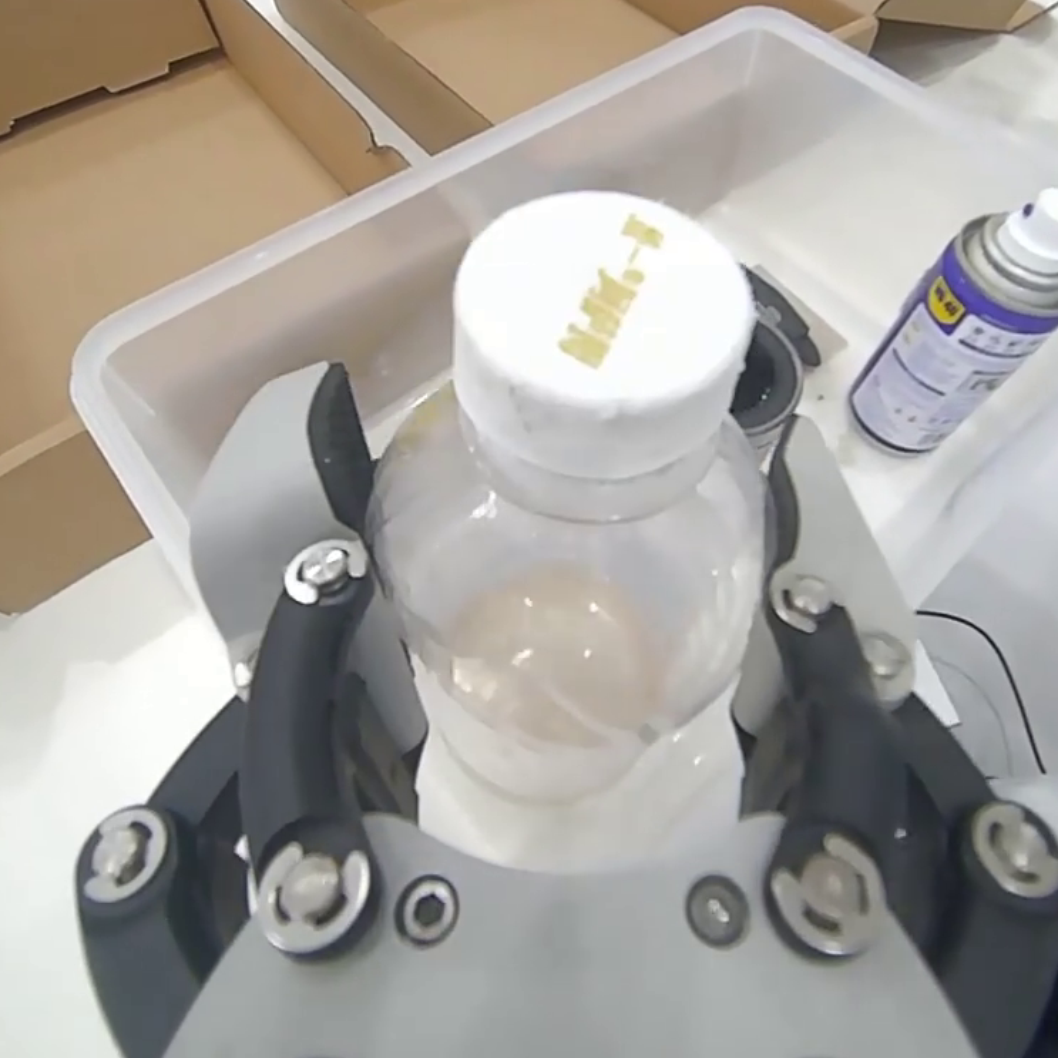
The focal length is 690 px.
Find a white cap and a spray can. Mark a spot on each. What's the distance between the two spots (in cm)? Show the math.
White cap: pixel (603, 322), depth ≈ 7.8 cm
Spray can: pixel (1007, 281), depth ≈ 20.9 cm
Offset in the image plane ≈ 13.2 cm
Depth offset = 20.9 - 7.8 = 13.1 cm
Distance = √(offset in the image plane² + depth offset²) = √(13.2² + 13.1²) = 18.6 cm
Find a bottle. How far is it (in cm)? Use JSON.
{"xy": [564, 531], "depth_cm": 9.2}
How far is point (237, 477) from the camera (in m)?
0.101
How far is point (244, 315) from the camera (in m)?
0.207
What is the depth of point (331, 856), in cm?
6.1
